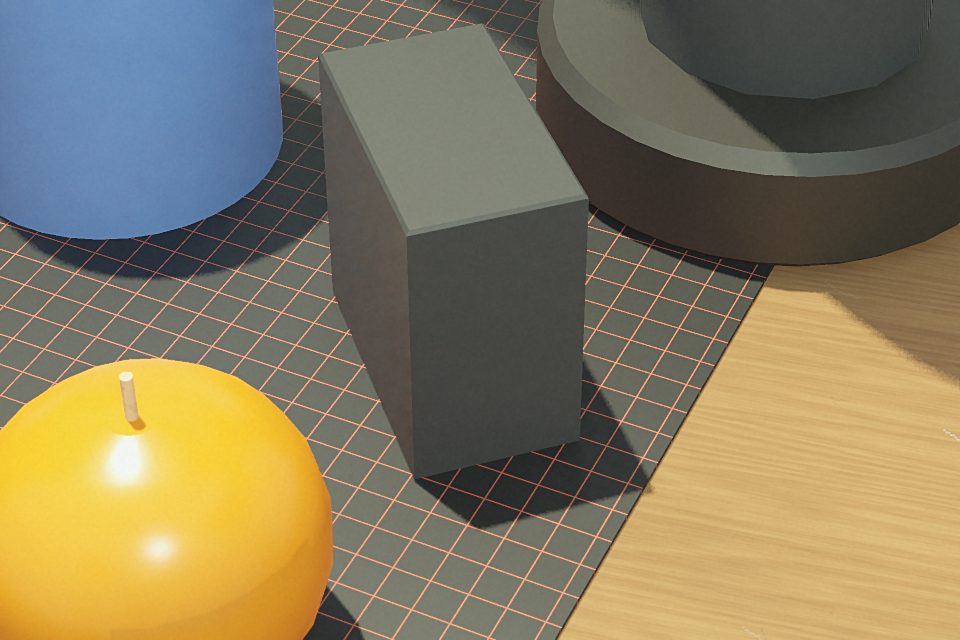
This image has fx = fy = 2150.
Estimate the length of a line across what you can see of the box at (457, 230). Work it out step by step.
Actual span: about 9.7 cm
Endpoints: (421, 35), (500, 458)
Span in the image = sqrt((500 - 421)^2 + (458 - 35)^2) = 430 px
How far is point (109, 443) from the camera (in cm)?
39.5
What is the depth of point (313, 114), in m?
0.585
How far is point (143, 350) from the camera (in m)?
0.513
